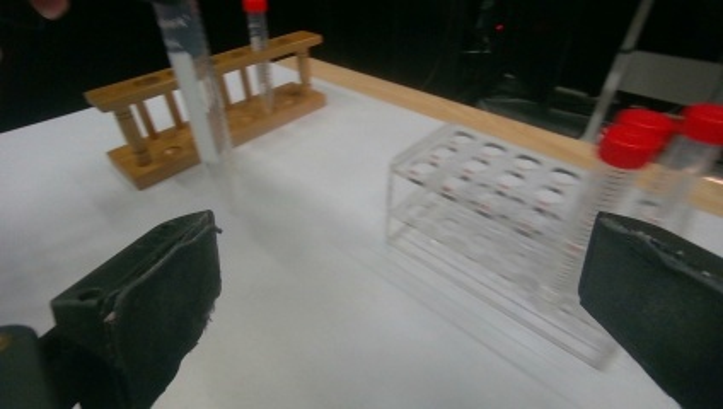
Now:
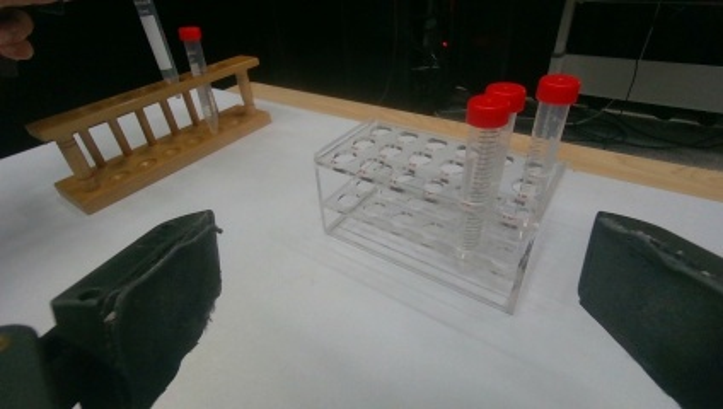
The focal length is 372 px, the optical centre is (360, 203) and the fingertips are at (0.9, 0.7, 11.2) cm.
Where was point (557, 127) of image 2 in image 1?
[692, 165]
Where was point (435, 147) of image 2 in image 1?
[527, 166]
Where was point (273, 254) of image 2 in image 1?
[330, 260]
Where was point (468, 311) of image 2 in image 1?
[546, 356]
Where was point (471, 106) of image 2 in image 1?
[606, 138]
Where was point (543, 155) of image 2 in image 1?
[662, 194]
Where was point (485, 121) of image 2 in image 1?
[621, 160]
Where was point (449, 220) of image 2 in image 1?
[535, 251]
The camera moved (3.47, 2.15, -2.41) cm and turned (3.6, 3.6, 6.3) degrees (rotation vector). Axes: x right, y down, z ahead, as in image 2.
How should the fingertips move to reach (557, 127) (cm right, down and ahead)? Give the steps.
Match in image 1: (692, 165)
Lens distortion: small
Corrected for the turn = (692, 165) rotated by (-3.6, -3.6, -6.3) degrees = (646, 157)
Parallax in x = 646 - 557 = 89 px
Pixels from centre = 646 - 360 = 286 px
Depth = (focal length * move right - pixels from centre * move ahead) / parallax = (372 * 3.47 - 286 * (-2.41)) / 89 = (1290.84 - (-689.26)) / 89 = 1980.1 / 89 = 22.2 cm
Right of the camera = (x - centre x) * depth / focal length = (557 - 360) * 22.2 / 372 = 11.8 cm
Down from the camera = (y - centre y) * depth / focal length = (127 - 203) * 22.2 / 372 = -4.5 cm
Offset = (right, down, depth) - fingertips = (11.8, -4.5, 22.2) - (0.9, 0.7, 11.2) = (10.9, -5.2, 11.0) cm
Would the fingertips close on that exact spot? no
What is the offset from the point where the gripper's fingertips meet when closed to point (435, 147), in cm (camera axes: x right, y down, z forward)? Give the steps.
Match in image 1: (527, 166)
Lens distortion: small
Corrected for the turn = (527, 166) rotated by (-3.6, -3.6, -6.3) degrees = (495, 174)
Parallax in x = 495 - 435 = 60 px
Pixels from centre = 495 - 360 = 135 px
Depth = (focal length * move right - pixels from centre * move ahead) / parallax = (372 * 3.47 - 135 * (-2.41)) / 60 = (1290.84 - (-325.35)) / 60 = 1616.19 / 60 = 26.9 cm
Right of the camera = (x - centre x) * depth / focal length = (435 - 360) * 26.9 / 372 = 5.4 cm
Down from the camera = (y - centre y) * depth / focal length = (147 - 203) * 26.9 / 372 = -4.0 cm
Offset = (right, down, depth) - fingertips = (5.4, -4.0, 26.9) - (0.9, 0.7, 11.2) = (4.5, -4.7, 15.7) cm
Would the fingertips close on that exact spot? no
